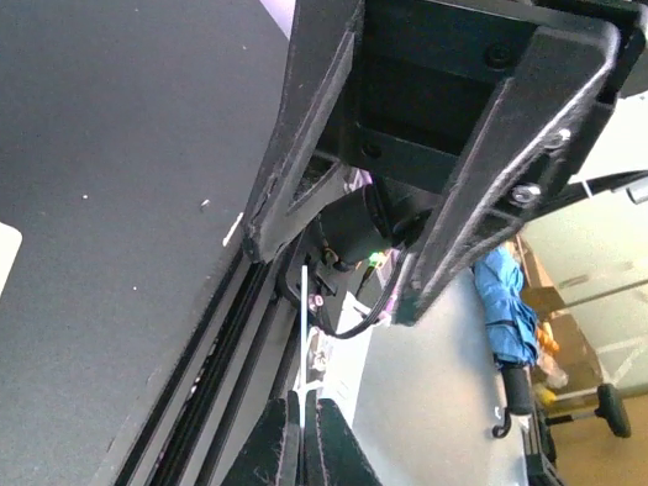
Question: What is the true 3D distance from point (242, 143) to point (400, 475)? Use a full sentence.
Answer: The real-world distance between point (242, 143) and point (400, 475) is approximately 0.324 m.

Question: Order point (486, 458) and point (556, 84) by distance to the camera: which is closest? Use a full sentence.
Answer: Of point (556, 84) and point (486, 458), the one nearer the lens is point (556, 84).

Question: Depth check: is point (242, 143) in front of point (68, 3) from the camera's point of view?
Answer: No.

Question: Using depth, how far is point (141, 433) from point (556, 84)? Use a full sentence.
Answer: A string stretched from point (141, 433) to point (556, 84) would measure 0.242 m.

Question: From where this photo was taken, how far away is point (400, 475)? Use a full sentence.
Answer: Seen from the camera, point (400, 475) lies at a depth of 0.419 m.

